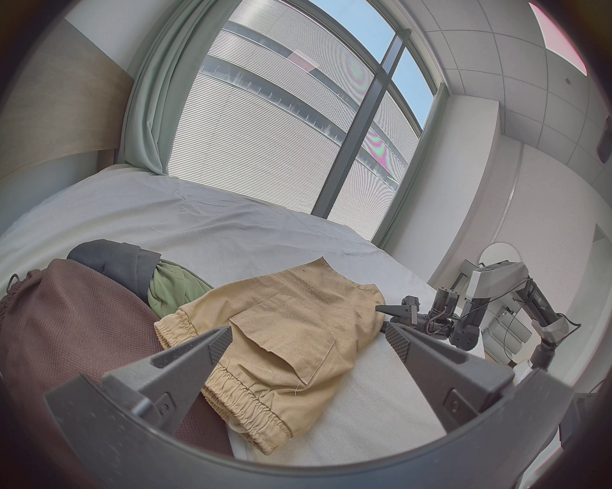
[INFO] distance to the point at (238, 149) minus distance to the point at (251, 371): 830 millimeters
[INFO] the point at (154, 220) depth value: 320 millimeters
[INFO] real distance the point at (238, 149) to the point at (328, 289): 1061 millimeters
